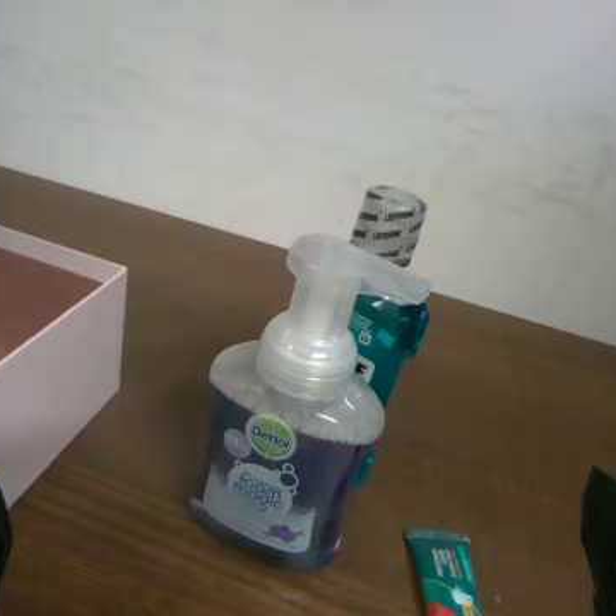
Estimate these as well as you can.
To center on the toothpaste tube at 437,548, the arm must translate right.
Depth-wise, along the approach, the pump soap bottle at 300,416 lies in front of the fingers by twelve centimetres.
To be in line with the pump soap bottle at 300,416, the fingertips should slide one centimetre to the right.
To be level with the toothpaste tube at 437,548, the gripper must still advance fifteen centimetres.
In the wrist camera image, the vertical offset of the toothpaste tube at 437,548 from the gripper's pointing line is seventeen centimetres down.
